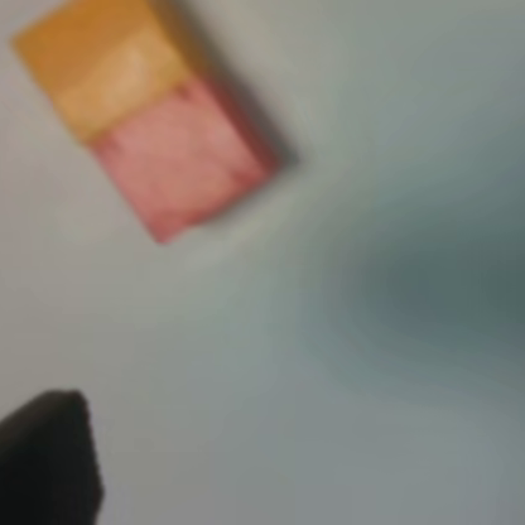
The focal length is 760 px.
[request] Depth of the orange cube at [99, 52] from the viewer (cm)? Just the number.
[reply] 23.0
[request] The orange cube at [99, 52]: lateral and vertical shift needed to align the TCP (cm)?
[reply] left: 8.7, up: 3.5
